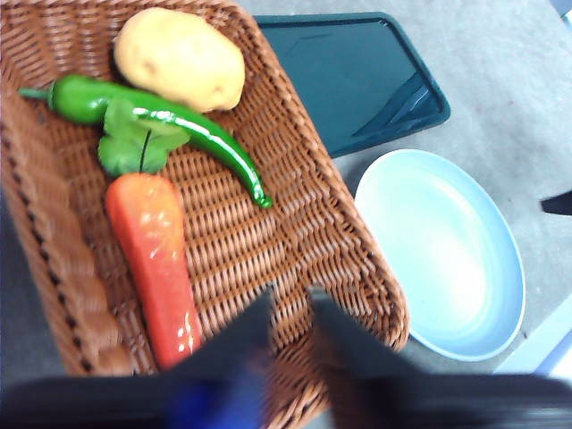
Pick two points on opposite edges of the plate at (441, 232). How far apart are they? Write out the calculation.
Actual span ≈ 20.4 cm
Edge pixels: (404, 149), (492, 356)
Apparent span = sqrt((492 - 404)^2 + (356 - 149)^2) = 225 px
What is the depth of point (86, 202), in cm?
26.1
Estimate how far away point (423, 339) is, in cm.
33.9
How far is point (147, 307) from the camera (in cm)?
23.6
